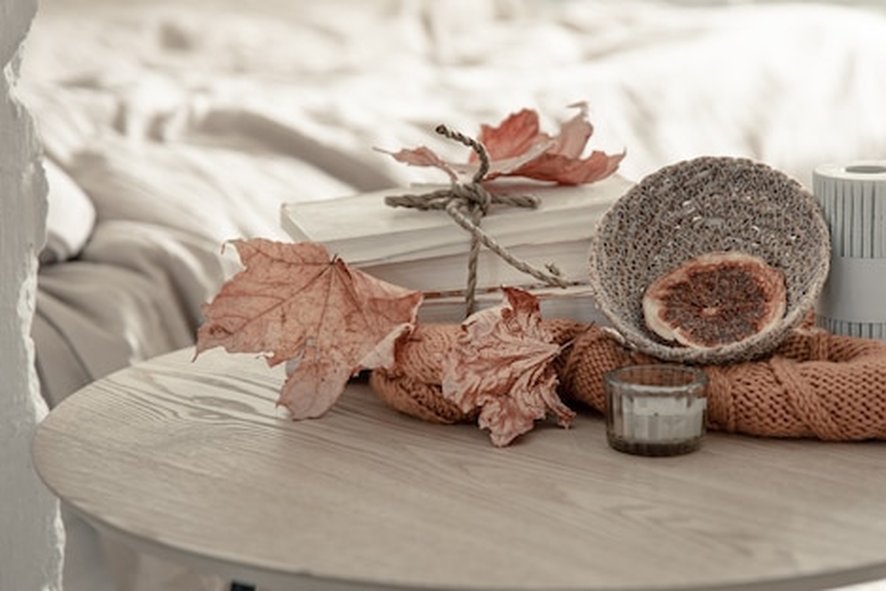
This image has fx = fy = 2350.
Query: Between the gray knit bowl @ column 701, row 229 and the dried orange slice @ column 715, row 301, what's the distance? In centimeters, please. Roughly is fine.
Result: 5 cm
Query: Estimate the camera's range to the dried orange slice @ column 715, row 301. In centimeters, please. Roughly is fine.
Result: 153 cm
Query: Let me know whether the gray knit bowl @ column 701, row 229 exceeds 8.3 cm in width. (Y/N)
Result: Y
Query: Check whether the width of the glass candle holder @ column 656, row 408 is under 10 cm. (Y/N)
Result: Y
